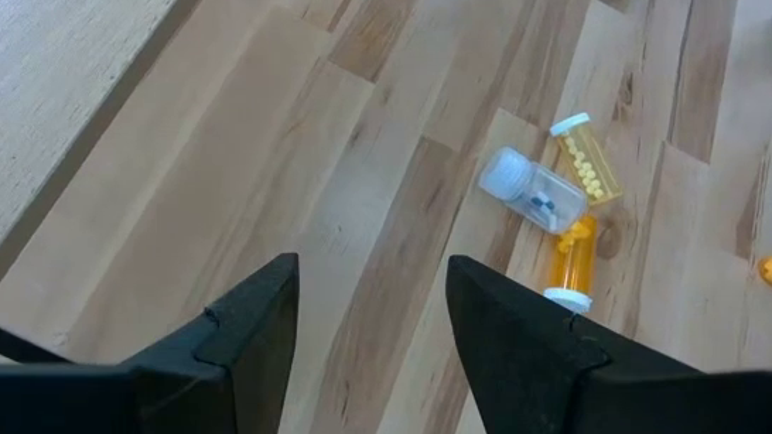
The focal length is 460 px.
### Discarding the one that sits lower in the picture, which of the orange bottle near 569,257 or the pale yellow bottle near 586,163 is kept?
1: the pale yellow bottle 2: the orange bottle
1: the pale yellow bottle

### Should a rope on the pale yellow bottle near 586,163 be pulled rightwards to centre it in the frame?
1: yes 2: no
2: no

